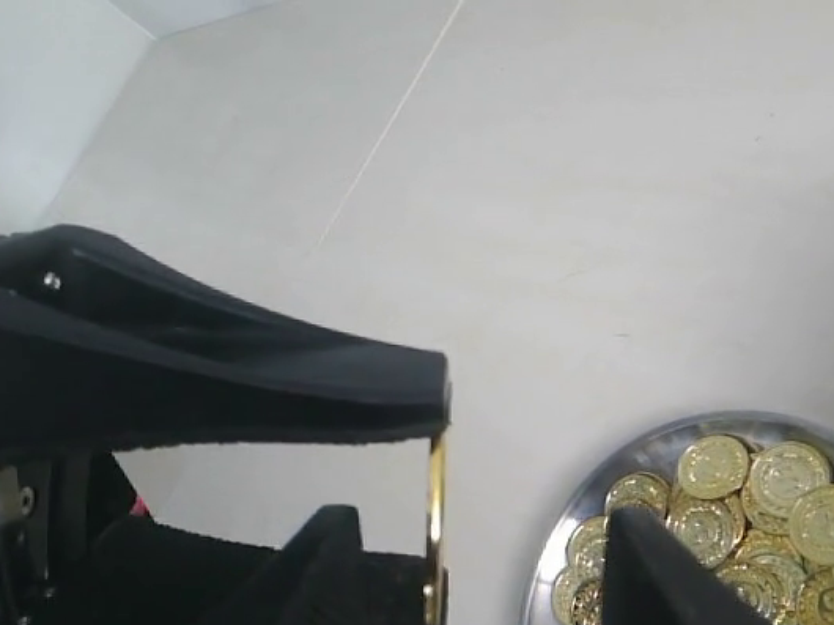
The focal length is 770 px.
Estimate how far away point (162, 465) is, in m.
0.817
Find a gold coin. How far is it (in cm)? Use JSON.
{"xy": [831, 520], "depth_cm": 32.1}
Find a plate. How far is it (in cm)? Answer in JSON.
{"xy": [652, 452], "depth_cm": 39.7}
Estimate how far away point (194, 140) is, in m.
1.266
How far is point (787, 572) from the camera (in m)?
0.326
